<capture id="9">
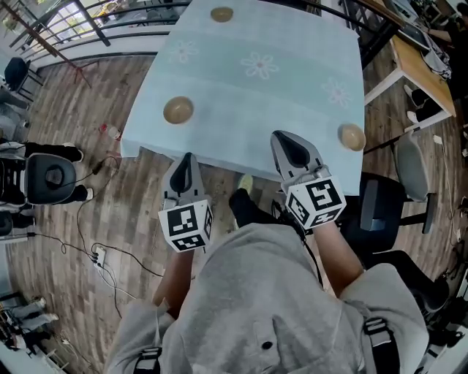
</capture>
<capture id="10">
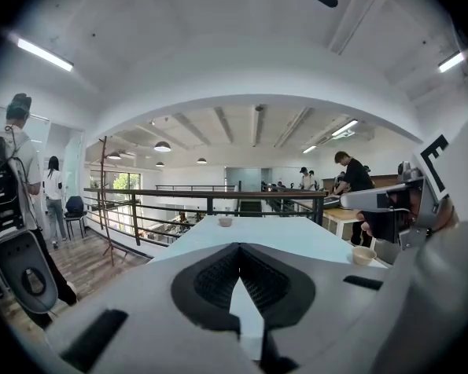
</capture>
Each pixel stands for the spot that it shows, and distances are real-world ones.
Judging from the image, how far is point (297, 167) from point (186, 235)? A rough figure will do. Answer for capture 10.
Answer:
20 feet
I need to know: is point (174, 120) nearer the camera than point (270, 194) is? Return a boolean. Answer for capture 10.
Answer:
False
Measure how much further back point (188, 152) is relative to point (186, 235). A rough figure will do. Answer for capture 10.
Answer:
17 feet
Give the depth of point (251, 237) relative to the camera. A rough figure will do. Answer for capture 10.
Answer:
2 feet
